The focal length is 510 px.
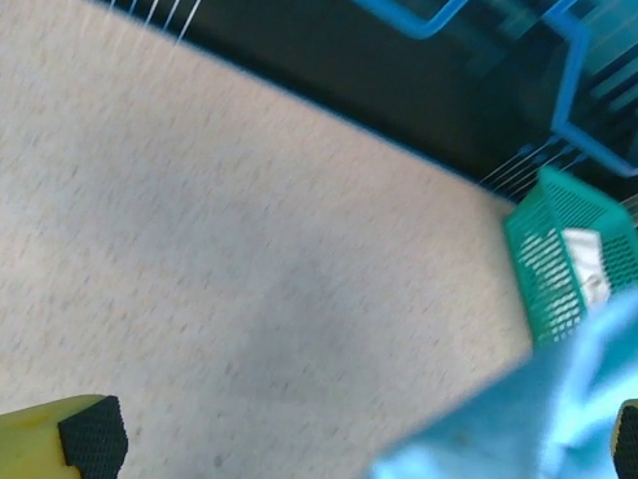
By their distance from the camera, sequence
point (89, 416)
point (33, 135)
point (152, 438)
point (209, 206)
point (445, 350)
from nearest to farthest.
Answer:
point (89, 416) < point (152, 438) < point (33, 135) < point (209, 206) < point (445, 350)

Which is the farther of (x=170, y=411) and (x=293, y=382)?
(x=293, y=382)

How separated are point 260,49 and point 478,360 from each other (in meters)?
0.455

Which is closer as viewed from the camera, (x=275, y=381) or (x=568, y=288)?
(x=275, y=381)

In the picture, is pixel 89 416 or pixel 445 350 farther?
pixel 445 350

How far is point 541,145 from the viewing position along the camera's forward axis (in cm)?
74.0

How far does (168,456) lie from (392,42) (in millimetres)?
487

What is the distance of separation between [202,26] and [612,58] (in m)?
0.502

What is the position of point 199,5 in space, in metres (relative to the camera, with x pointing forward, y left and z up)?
(0.551, 0.128, 0.252)

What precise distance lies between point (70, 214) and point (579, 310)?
1.890 ft

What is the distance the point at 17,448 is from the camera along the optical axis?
7.3 centimetres

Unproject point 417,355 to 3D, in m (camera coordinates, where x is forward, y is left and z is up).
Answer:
(0.549, -0.109, -0.128)

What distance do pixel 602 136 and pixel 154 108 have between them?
2.055ft

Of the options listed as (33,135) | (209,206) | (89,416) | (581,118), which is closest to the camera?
(89,416)

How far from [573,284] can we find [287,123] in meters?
0.416

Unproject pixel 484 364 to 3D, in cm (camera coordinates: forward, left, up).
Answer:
(60.3, -20.3, -15.3)

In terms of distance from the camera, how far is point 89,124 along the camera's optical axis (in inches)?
17.94

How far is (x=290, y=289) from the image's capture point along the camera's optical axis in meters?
0.495

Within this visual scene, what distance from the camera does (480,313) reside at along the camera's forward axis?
2.111 feet

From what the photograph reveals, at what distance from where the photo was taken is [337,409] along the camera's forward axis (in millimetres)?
462

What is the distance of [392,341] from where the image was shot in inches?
21.17

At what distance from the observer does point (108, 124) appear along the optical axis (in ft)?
1.530

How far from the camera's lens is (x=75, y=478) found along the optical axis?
0.274 feet
